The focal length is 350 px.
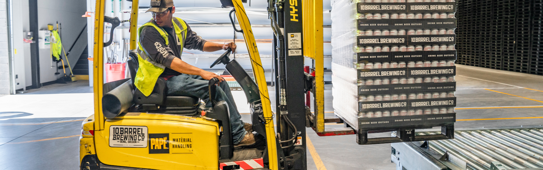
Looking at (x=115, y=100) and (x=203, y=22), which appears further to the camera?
(x=203, y=22)

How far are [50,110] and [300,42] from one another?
8.16 metres

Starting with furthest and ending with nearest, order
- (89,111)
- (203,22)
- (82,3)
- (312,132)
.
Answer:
1. (82,3)
2. (203,22)
3. (89,111)
4. (312,132)

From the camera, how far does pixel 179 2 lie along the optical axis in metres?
12.7

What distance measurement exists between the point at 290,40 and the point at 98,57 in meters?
1.65

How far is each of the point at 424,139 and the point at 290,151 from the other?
1260 millimetres

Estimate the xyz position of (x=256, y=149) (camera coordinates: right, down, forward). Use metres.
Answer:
(-0.14, 0.62, 3.38)

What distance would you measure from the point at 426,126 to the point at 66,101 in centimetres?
1005

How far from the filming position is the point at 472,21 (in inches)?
770

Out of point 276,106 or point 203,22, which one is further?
point 203,22

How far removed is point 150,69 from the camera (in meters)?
3.21

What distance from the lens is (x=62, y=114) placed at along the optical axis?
8398mm

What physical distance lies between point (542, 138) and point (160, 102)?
4.32 metres

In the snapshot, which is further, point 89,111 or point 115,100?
point 89,111

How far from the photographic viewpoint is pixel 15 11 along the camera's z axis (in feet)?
37.6

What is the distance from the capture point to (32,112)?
8656 millimetres

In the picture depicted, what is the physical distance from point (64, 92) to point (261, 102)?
11090mm

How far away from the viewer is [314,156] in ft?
17.1

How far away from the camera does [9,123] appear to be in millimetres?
7469

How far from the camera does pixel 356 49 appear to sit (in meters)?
3.01

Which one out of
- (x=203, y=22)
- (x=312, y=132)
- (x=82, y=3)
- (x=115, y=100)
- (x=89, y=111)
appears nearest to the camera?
(x=115, y=100)

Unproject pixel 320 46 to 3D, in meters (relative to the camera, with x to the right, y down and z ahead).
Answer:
(0.44, -0.34, 3.13)

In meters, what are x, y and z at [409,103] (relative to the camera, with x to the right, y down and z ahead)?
(1.24, 0.17, 3.16)
